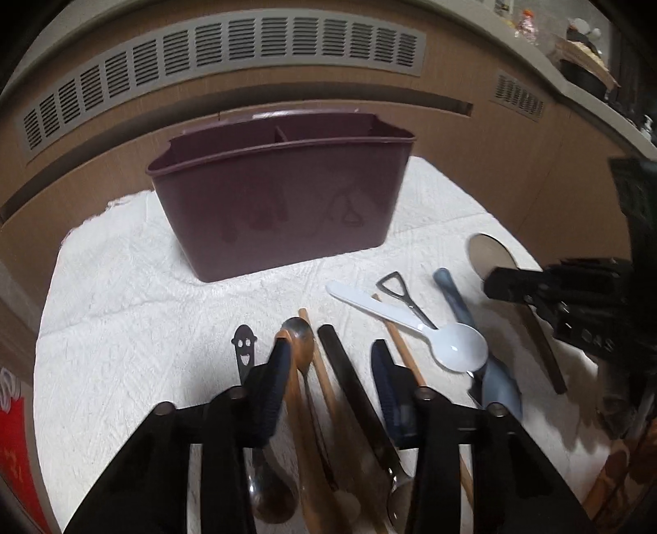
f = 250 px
the white plastic spoon located at <410, 324> observed depth: 18.1 cm
distance camera to the wooden spoon located at <296, 394>: 14.2 cm
camera depth of the metal spoon located at <303, 341>: 15.2 cm
the bottle opener located at <404, 298> / the chopstick located at <318, 361> distance: 8.7 cm
the white towel located at <123, 296> z distance from camera: 17.3 cm
closest between the bottle opener located at <404, 298> and the dark handle located at <349, 378>: the dark handle
